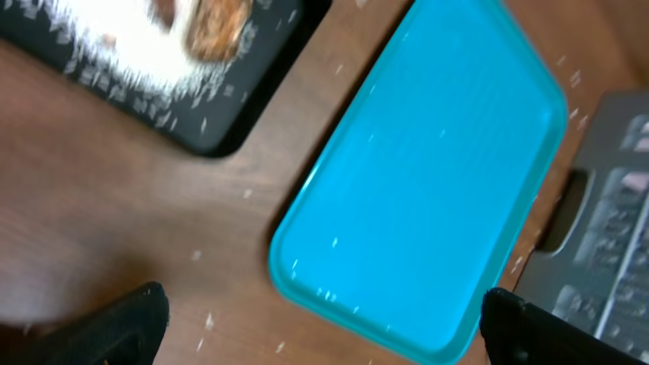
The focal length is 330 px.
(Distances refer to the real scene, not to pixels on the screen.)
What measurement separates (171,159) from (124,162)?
0.033 m

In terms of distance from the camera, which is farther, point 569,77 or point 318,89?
point 569,77

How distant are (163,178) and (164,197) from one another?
0.047 feet

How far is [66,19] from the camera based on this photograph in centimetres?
22.0

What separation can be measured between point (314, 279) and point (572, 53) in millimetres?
518

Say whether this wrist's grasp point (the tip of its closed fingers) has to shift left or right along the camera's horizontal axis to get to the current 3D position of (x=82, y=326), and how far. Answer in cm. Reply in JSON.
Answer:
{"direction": "left", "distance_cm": 4.8}

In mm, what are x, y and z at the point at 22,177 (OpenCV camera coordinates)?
(-203, -4, 218)

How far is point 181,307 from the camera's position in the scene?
0.267 meters

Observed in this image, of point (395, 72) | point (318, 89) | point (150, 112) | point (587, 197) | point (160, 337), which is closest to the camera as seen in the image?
point (160, 337)

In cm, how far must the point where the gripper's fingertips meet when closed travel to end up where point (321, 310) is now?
23.4

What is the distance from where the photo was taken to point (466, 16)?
1.274ft

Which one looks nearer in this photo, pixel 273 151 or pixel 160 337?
pixel 160 337

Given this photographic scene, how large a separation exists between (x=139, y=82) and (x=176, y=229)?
4.53 inches

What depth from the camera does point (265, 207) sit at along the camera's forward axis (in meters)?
0.294

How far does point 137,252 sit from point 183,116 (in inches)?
4.38

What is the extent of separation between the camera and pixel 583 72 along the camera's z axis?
0.514 metres

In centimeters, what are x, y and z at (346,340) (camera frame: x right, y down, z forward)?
(2.2, 16.3, 34.2)

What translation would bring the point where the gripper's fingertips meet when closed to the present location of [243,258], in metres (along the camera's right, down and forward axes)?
(-0.071, 0.031, 0.193)

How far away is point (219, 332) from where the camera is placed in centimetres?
28.2

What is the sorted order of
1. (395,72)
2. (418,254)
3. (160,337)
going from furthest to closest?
(418,254)
(395,72)
(160,337)

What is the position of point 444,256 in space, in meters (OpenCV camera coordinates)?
(0.143, 0.087, 0.394)

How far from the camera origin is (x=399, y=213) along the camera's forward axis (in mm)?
359

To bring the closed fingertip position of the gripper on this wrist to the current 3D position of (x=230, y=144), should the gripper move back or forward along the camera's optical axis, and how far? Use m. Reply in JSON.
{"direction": "forward", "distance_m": 0.180}

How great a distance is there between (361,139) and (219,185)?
144 mm

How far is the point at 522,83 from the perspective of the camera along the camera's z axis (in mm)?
443

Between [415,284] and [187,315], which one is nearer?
[187,315]

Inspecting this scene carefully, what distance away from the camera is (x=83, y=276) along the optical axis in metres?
0.236
